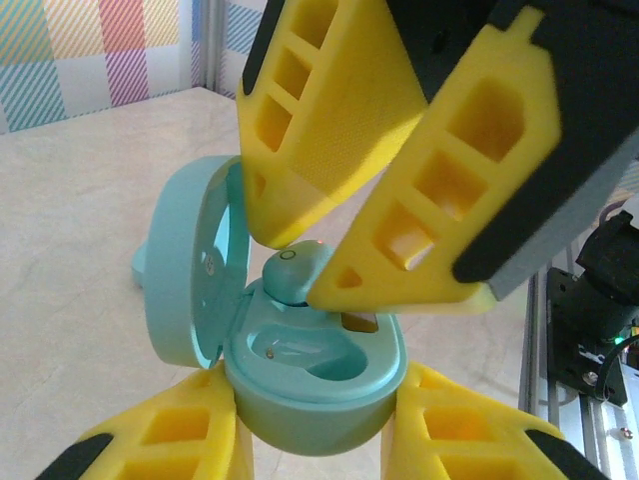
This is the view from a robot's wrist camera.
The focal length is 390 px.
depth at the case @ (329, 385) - 6.9 cm
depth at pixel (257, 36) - 8.9 cm
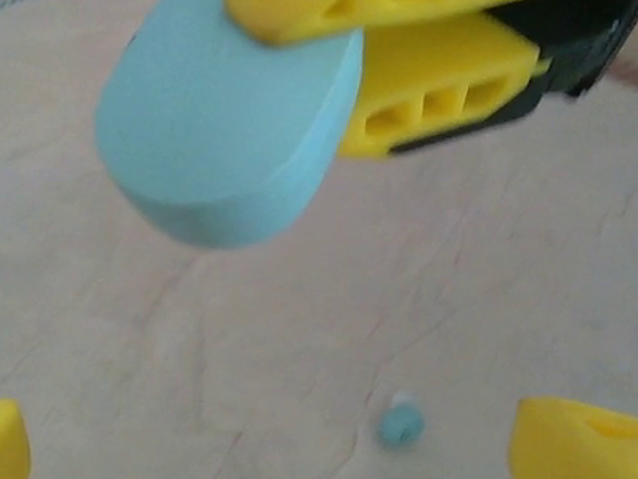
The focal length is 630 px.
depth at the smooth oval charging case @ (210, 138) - 10.0 cm
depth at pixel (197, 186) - 9.8 cm
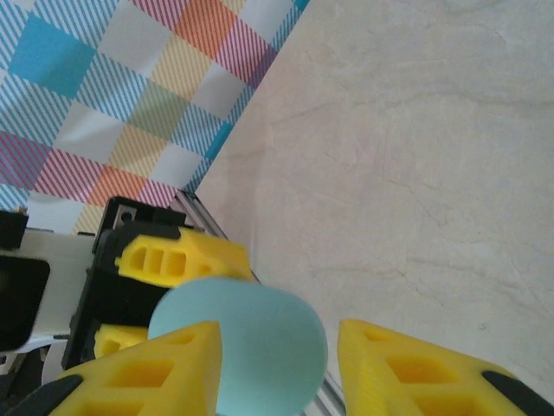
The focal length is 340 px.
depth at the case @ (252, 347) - 10.4 cm
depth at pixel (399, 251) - 38.9 cm
